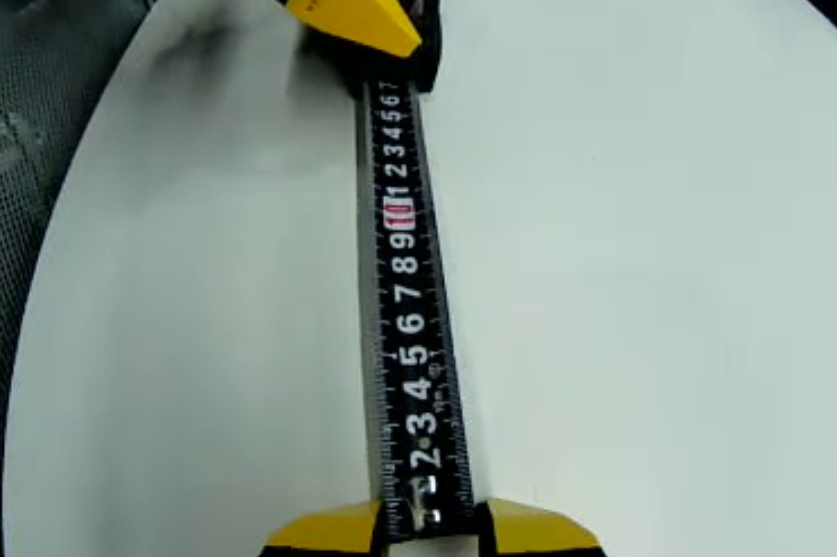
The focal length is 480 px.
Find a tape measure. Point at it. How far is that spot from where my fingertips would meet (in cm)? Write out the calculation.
Where the fingertips would meet: pixel (433, 497), depth ≈ 12.5 cm
Tape measure: pixel (427, 490), depth ≈ 11.5 cm
Forward = object depth - fingertip depth = 11.5 - 12.5 = -1.0 cm
Right of the fingertips ≈ -0.2 cm
Down from the fingertips ≈ -0.7 cm
Distance = √(forward² + right² + down²) = √((-1.0)² + (-0.2)² + (-0.7)²) = 1.2 cm
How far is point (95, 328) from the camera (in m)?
0.15
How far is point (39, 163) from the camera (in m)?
0.20
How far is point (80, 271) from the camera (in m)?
0.16
